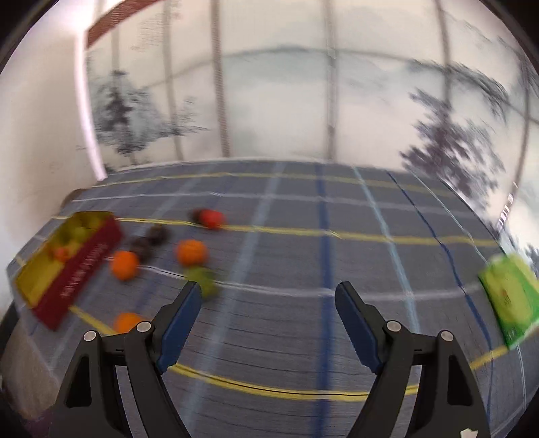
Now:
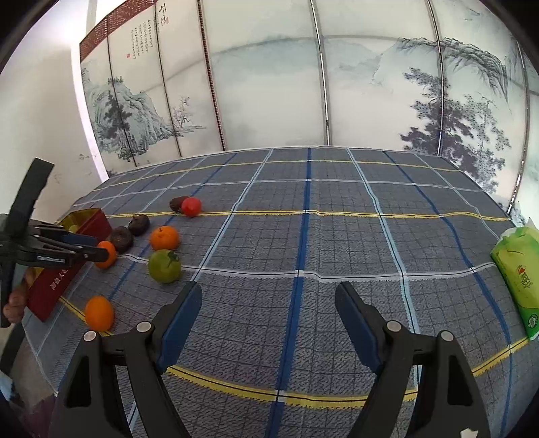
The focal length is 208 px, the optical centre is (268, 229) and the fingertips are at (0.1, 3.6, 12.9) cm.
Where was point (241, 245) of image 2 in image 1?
[269, 262]
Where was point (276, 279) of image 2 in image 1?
[307, 297]
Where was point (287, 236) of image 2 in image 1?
[310, 255]
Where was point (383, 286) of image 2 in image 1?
[391, 303]
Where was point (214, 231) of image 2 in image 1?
[240, 247]
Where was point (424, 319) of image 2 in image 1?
[423, 329]
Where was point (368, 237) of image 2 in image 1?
[378, 259]
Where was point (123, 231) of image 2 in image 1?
[142, 241]
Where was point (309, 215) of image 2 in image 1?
[327, 236]
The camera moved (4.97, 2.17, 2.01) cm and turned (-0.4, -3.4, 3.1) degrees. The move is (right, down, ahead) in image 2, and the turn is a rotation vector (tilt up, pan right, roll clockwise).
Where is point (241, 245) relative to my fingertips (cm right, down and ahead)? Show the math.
In image 1: (269, 262)
Lens distortion: small
Without the rotation = (269, 262) rotated by (0.4, 3.4, -3.1) degrees = (283, 260)
Disparity in x = 283 - 241 = 42 px
Pixels from centre = 283 - 268 = 15 px
Depth = (focal length * move right - pixels from centre * move ahead) / disparity = (208 * 4.97 - 15 * 2.01) / 42 = (1033.76 - 30.15) / 42 = 1003.61 / 42 = 23.9 cm
Right of the camera = (x - centre x) * depth / focal length = (241 - 268) * 23.9 / 208 = -3.1 cm
Down from the camera = (y - centre y) * depth / focal length = (245 - 229) * 23.9 / 208 = 1.8 cm
From the fingertips = (right, down, depth) - fingertips = (-3.1, 1.8, 23.9) - (0.1, 3.6, 12.9) = (-3.2, -1.8, 11.0) cm
Between the fingers? no
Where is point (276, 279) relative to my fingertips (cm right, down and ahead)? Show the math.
In image 1: (307, 297)
Lens distortion: small
Without the rotation = (307, 297) rotated by (0.4, 3.4, -3.1) degrees = (323, 294)
Disparity in x = 323 - 276 = 47 px
Pixels from centre = 323 - 268 = 55 px
Depth = (focal length * move right - pixels from centre * move ahead) / disparity = (208 * 4.97 - 55 * 2.01) / 47 = (1033.76 - 110.55) / 47 = 923.21 / 47 = 19.6 cm
Right of the camera: about 0.7 cm
Down from the camera: about 4.9 cm
From the fingertips = (right, down, depth) - fingertips = (0.7, 4.9, 19.6) - (0.1, 3.6, 12.9) = (0.6, 1.3, 6.7) cm
Between the fingers? no
